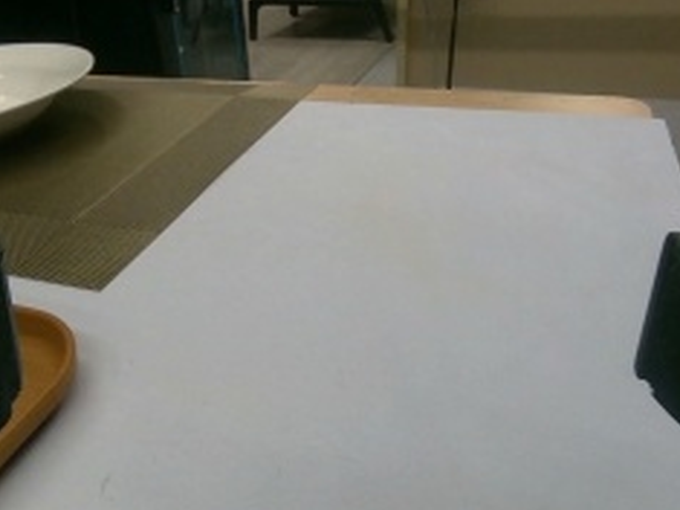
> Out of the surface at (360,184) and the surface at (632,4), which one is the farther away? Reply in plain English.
As for the surface at (360,184) and the surface at (632,4), the farther away is the surface at (632,4).
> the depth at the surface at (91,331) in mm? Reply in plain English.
The camera's distance to the surface at (91,331) comes out to 240mm.
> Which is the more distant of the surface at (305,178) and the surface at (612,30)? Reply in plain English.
When the surface at (305,178) and the surface at (612,30) are compared by camera distance, the farther is the surface at (612,30).
